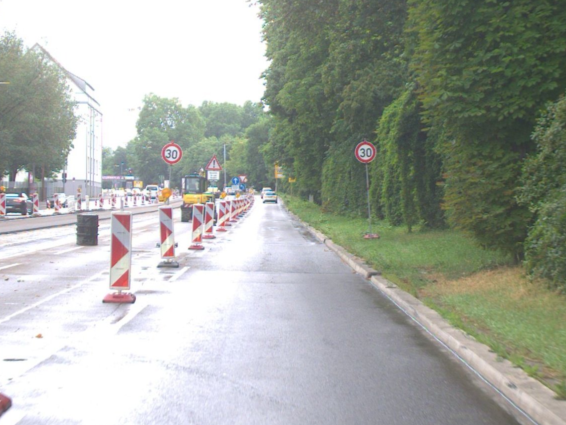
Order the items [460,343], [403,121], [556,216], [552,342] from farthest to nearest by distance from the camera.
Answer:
[403,121] > [556,216] > [460,343] > [552,342]

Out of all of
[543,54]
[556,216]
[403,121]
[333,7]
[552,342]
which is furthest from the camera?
[403,121]

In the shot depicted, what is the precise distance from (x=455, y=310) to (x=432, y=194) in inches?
1289

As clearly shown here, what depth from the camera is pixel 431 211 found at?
52.6 metres

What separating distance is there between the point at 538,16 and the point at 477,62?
45.8 inches

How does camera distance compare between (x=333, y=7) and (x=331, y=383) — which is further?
(x=333, y=7)

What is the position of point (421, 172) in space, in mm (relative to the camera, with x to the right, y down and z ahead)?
(4242, -1211, 52394)

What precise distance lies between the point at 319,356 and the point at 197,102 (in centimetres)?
3327

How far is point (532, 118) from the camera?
26062 millimetres

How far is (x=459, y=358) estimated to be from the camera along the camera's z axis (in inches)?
618

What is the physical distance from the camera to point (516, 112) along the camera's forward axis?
25.4 meters

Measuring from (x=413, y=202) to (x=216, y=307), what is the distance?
42201 millimetres

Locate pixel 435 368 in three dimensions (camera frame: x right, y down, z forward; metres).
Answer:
(1.30, 1.32, 14.61)

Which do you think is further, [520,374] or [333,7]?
[333,7]

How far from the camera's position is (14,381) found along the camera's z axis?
1297 cm

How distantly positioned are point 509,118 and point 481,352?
10.9 m

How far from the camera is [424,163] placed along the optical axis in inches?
2062

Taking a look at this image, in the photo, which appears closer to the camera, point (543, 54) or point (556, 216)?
point (556, 216)

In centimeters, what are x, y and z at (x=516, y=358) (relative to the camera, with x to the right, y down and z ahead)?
(195, 121, 1428)

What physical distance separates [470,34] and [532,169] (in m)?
2.29

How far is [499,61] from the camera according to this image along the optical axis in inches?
1009

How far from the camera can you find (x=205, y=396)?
40.6 ft

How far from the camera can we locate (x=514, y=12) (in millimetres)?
25964
